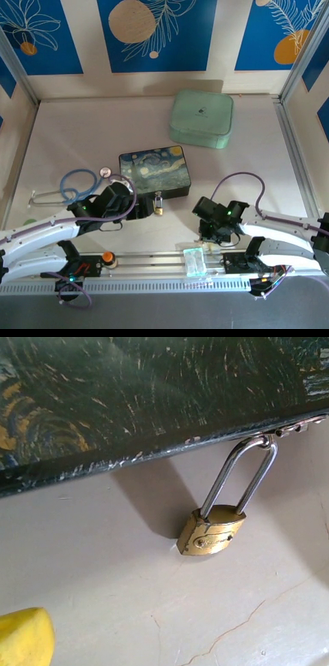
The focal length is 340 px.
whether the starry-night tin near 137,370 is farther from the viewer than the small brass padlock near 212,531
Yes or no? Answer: No.
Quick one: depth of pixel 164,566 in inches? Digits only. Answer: 6.9
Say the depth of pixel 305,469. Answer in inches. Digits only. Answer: 9.0
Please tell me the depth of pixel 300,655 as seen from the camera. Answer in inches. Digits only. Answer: 8.8
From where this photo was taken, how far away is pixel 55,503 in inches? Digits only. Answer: 5.9
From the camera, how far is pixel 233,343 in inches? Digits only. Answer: 3.5
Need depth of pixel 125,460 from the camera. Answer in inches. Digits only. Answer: 2.9
